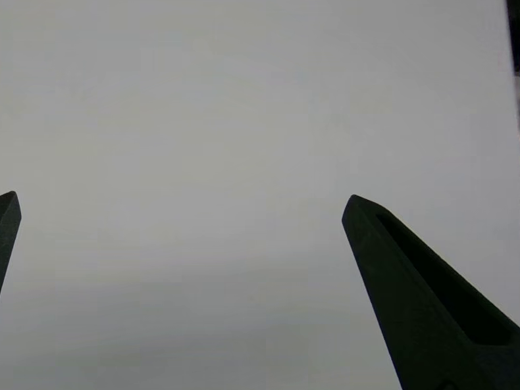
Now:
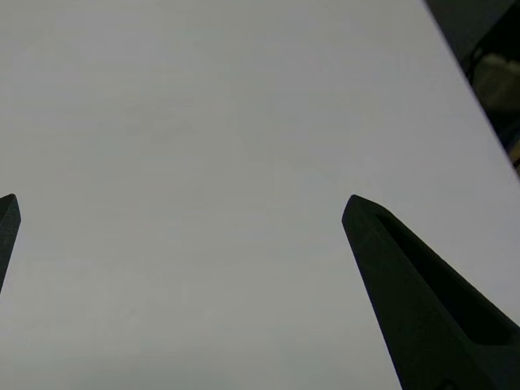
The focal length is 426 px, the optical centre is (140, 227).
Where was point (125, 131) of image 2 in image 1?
[196, 280]
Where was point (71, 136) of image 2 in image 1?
[148, 288]
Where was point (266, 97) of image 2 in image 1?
[326, 231]
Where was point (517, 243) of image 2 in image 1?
hidden
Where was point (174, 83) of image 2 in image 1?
[240, 218]
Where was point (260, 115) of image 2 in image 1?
[319, 254]
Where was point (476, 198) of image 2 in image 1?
hidden
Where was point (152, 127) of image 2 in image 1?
[220, 274]
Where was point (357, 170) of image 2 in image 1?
hidden
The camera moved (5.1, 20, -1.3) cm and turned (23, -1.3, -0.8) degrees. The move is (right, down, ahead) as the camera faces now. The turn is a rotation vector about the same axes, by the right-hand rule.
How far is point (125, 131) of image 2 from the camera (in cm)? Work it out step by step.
Same point in image 1: (196, 280)
Lens distortion: small
Without the rotation = (196, 280) rotated by (-23, 1.3, 0.8) degrees = (213, 475)
Parallax in y = 475 − 131 = 344 px
Pixels from centre = 475 − 227 = 248 px
Depth = (focal length × move down − pixels from centre × move ahead) ÷ parallax = (426 × 20 − 248 × (-1.3)) ÷ 344 = (8520 − (-322.4)) ÷ 344 = 8842.4 ÷ 344 = 25.7 cm
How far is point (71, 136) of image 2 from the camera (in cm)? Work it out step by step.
Same point in image 1: (148, 288)
Lens distortion: small
Without the rotation = (148, 288) rotated by (-23, 1.3, 0.8) degrees = (158, 485)
Parallax in y = 485 − 136 = 349 px
Pixels from centre = 485 − 227 = 258 px
Depth = (focal length × move down − pixels from centre × move ahead) ÷ parallax = (426 × 20 − 258 × (-1.3)) ÷ 349 = (8520 − (-335.4)) ÷ 349 = 8855.4 ÷ 349 = 25.4 cm
